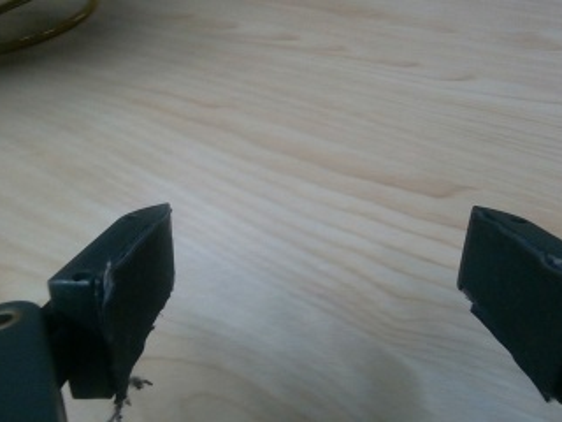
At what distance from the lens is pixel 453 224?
15.6cm

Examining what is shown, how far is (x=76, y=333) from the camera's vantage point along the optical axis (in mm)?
66

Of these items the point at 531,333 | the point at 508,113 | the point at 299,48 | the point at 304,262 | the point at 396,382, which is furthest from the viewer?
the point at 299,48

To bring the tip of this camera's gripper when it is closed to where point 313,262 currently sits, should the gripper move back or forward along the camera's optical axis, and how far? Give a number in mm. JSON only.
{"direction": "forward", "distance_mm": 36}

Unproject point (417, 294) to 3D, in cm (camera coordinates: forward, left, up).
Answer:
(13.7, -4.9, -3.0)

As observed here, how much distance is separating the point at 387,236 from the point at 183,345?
0.088 meters

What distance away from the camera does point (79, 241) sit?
15.8cm

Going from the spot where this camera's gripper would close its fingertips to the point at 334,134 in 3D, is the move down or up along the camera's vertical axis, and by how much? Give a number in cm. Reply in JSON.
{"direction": "up", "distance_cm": 4.8}

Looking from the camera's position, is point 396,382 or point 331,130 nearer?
point 396,382

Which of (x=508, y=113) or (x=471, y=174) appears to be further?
(x=508, y=113)

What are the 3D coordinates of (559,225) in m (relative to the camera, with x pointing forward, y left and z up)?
(0.154, -0.112, -0.006)

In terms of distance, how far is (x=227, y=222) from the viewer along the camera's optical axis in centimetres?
16.2

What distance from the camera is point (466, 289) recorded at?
95mm

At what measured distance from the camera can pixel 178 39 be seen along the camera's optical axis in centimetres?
28.4

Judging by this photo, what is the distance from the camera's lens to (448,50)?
25.3cm

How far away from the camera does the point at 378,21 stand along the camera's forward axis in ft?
0.938

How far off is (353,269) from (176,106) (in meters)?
0.145

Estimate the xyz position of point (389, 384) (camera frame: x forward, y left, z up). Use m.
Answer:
(0.118, -0.033, -0.054)

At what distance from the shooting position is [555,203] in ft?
0.530

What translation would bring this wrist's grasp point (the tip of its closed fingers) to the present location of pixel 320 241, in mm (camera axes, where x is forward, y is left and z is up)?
(42, -8, -4)

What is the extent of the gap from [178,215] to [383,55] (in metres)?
0.178

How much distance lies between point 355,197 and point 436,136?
2.41 inches

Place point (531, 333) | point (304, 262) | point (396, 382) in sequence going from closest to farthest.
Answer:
point (531, 333) → point (396, 382) → point (304, 262)

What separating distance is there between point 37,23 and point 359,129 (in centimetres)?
28.3

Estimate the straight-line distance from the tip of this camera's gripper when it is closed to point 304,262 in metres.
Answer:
0.038

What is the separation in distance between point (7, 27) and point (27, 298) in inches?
10.80

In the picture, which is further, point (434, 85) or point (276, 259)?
point (434, 85)
